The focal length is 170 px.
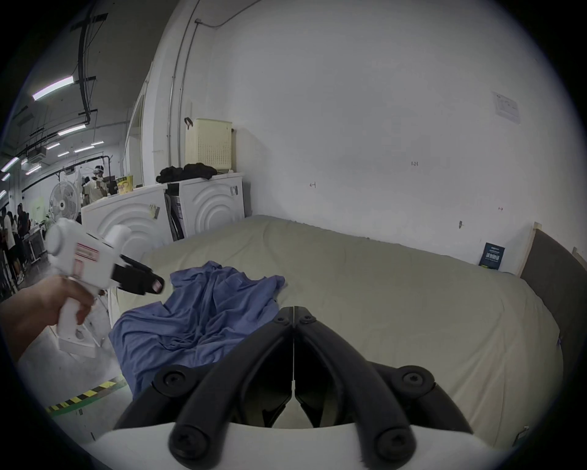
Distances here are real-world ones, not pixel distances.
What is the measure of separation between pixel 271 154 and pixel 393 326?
4.404 ft

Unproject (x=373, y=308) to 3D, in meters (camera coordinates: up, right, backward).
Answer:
(-0.213, 0.233, -0.441)

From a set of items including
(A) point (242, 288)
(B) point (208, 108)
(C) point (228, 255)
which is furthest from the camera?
(B) point (208, 108)

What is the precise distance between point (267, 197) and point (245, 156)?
458 mm

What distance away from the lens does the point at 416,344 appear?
0.302 m

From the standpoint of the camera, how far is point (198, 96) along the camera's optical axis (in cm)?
144.5

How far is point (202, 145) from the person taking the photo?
3.833 feet

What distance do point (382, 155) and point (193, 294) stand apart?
3.663ft

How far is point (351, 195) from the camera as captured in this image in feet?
3.399

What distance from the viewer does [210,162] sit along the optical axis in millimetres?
1274

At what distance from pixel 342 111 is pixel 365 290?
1024mm

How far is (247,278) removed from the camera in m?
0.562

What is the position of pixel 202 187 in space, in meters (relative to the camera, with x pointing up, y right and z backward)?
(0.332, -0.631, -1.064)

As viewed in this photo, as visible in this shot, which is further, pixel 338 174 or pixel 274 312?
pixel 338 174

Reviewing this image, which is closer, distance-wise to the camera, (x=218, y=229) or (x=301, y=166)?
(x=218, y=229)

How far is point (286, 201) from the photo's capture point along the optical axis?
52.78 inches

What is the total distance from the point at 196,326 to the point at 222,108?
1.978 metres

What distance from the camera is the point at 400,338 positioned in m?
0.329

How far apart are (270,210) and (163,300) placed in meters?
1.129

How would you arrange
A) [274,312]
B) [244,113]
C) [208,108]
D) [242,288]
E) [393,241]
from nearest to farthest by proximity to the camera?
[274,312] < [242,288] < [393,241] < [244,113] < [208,108]

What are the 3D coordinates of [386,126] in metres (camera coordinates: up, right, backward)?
(0.621, 0.533, -0.773)

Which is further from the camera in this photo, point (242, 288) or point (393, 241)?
point (393, 241)

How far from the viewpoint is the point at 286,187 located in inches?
51.22
